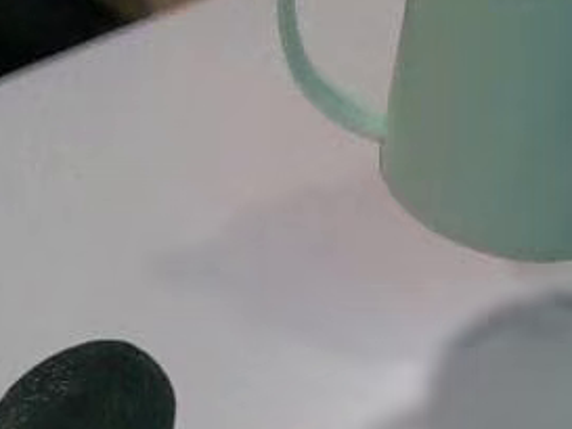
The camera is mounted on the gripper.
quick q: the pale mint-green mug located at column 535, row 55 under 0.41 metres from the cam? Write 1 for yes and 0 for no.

1

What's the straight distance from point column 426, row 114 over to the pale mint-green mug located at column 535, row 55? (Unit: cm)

3.7 centimetres

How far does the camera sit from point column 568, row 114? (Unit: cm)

20.0 centimetres

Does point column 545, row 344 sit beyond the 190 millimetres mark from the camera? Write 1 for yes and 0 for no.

1

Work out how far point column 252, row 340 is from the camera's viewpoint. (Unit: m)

0.326 metres

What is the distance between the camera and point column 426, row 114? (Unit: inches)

8.8 inches

